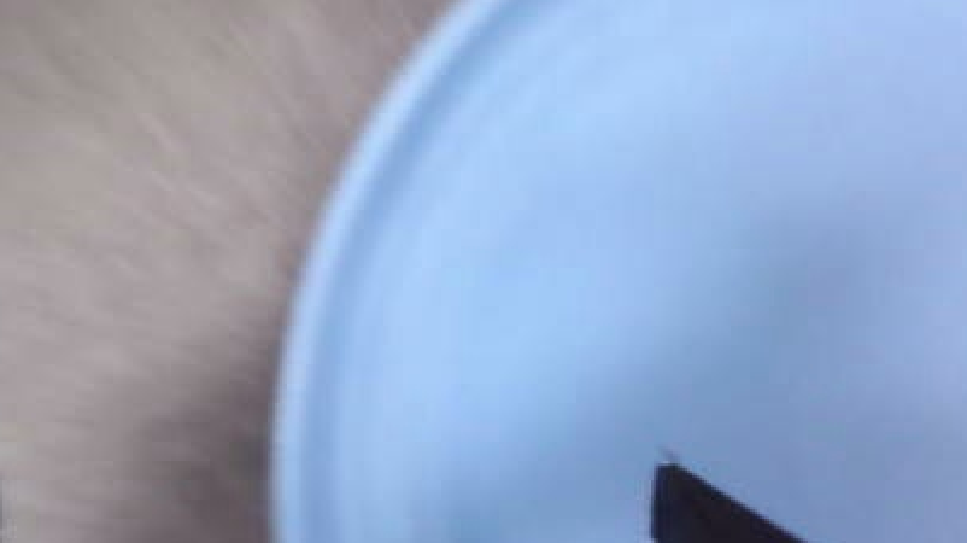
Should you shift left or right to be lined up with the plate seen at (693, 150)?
right

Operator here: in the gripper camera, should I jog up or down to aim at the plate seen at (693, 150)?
up

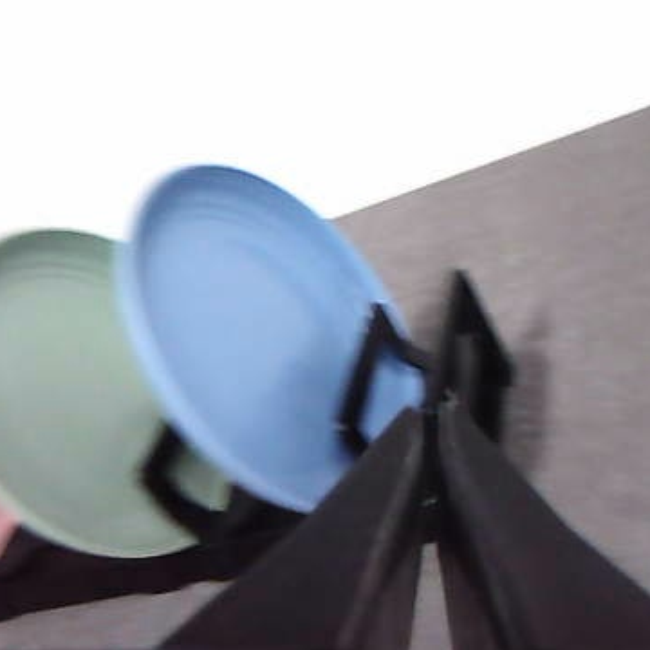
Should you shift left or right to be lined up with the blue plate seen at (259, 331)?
left

